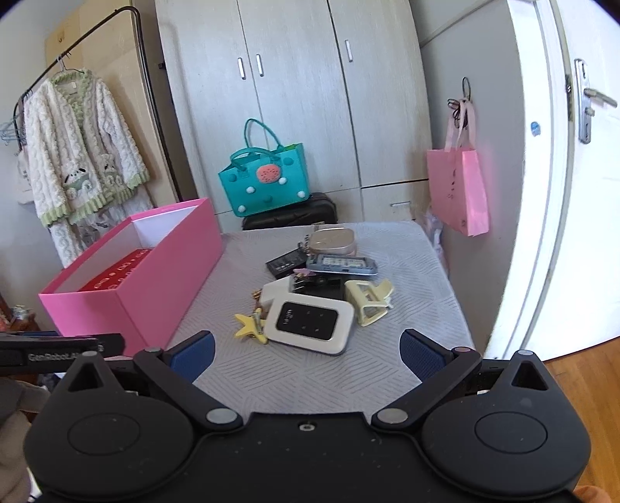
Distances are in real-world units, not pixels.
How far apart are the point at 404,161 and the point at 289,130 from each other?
0.519m

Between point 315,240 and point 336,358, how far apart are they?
0.747 ft

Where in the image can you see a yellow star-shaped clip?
[247,327]

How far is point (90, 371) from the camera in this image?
67mm

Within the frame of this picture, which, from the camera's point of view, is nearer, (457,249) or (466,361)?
(466,361)

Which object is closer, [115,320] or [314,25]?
[115,320]

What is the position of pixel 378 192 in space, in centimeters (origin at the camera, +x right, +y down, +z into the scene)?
(32.4, -33.7, 124.0)

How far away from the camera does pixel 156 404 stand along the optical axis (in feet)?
0.184

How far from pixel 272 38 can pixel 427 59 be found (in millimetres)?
664

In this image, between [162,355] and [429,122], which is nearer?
[162,355]

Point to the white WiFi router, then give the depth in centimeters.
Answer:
(308, 321), 30.3 centimeters

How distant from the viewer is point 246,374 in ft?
0.925

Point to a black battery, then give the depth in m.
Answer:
[281,264], 0.449 m

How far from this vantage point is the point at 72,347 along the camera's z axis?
140 mm

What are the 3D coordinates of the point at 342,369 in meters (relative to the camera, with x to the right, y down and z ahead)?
(0.035, 0.099, 0.267)

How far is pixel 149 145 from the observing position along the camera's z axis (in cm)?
116.2

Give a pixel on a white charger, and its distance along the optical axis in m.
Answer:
(275,291), 0.358 m

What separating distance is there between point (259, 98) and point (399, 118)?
0.590m

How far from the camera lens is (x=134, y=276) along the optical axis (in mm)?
287

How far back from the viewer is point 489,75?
541 millimetres

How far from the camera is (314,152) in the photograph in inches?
44.85

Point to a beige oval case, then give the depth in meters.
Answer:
[333,238], 0.460 meters
